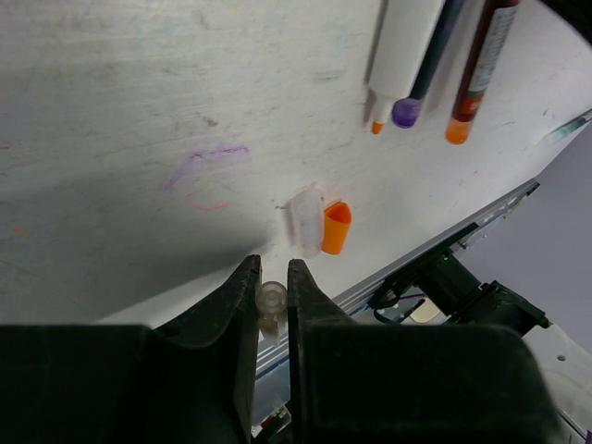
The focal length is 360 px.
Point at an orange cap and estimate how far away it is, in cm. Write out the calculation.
Pixel: (336, 228)
Edge pixels: (324, 226), (349, 229)
Apparent size = sqrt((349 - 324)^2 + (229 - 226)^2) = 25 px
Actual size: about 1.1 cm
Distance from the camera = focal length * actual size / apparent size = 360 * 1.1 / 25 = 15.8 cm
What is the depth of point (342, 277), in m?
0.275
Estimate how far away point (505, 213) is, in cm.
64.3
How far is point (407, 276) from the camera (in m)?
0.439
